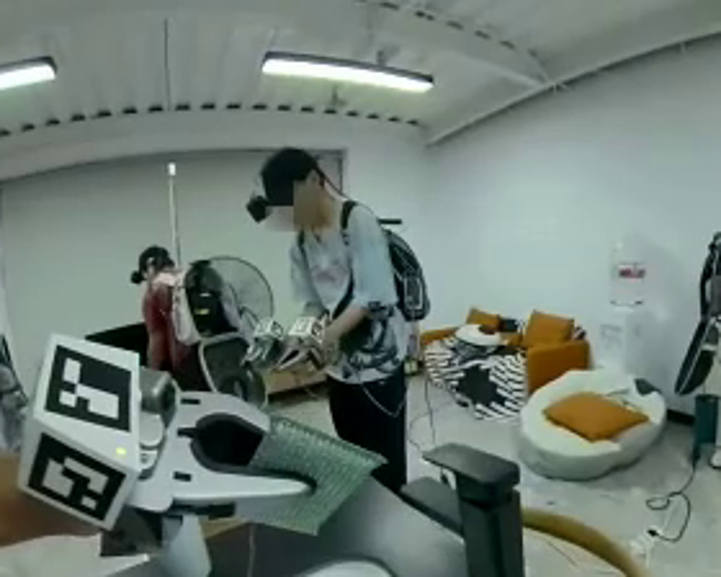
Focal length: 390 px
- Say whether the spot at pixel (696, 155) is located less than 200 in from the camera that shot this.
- yes
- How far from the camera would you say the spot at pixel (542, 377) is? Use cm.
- 255.7 cm
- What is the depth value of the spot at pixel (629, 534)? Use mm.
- 1065 mm
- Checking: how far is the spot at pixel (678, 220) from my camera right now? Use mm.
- 2062 mm
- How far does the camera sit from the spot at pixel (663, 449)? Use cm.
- 161.5 cm
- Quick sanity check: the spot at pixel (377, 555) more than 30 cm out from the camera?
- yes
